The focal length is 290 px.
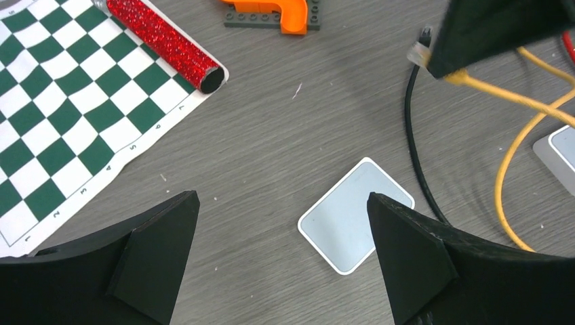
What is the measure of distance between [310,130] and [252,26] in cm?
16.8

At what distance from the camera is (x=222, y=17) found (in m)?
0.398

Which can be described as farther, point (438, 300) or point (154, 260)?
point (154, 260)

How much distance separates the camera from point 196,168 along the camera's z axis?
1.091ft

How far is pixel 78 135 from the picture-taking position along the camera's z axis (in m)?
0.354

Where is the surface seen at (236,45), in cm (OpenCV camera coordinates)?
(-6.6, -15.4, 38.3)

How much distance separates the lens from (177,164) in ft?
1.101

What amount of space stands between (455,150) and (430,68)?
15.3 cm

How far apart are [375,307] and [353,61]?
27.8 cm

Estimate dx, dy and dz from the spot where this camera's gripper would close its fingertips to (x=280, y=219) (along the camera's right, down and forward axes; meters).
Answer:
(-0.004, 0.041, 0.160)

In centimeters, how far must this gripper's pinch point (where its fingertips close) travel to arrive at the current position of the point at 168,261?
6.0

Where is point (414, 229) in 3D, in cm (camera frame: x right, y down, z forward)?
(4.2, 2.2, 9.6)

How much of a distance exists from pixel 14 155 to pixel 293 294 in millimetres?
370

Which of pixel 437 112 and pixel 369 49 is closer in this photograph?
pixel 437 112

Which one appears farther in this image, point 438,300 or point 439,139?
point 439,139

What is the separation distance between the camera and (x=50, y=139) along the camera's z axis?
0.354 metres

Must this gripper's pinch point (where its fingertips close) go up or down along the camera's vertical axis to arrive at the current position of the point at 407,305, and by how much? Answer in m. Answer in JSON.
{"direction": "down", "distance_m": 0.032}

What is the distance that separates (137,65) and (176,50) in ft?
0.248

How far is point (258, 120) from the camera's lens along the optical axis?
34.7cm

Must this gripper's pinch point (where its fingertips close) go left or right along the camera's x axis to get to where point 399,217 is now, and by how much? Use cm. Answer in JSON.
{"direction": "right", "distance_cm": 4.5}

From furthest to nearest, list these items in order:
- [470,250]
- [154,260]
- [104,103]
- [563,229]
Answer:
[104,103] → [563,229] → [154,260] → [470,250]

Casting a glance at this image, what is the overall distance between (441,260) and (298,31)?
1.130ft

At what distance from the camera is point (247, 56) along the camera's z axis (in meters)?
0.377

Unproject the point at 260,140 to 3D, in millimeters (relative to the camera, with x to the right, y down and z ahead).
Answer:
(-32, -26, 338)

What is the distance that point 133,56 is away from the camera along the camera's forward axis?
15.17 inches

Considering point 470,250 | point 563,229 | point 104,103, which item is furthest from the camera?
point 104,103

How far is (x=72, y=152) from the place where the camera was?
347 millimetres
